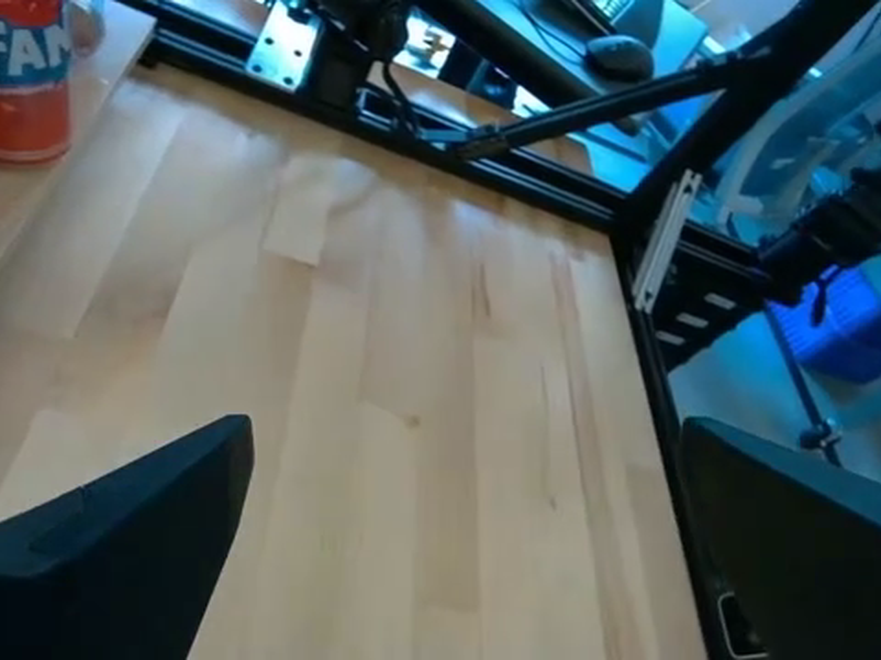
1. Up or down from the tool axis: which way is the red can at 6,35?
up
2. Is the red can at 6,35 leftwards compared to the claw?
yes
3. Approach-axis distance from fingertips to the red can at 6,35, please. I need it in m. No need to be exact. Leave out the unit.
0.23
